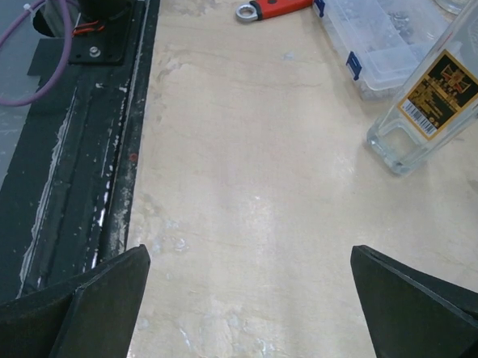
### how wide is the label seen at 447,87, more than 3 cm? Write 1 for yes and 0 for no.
1

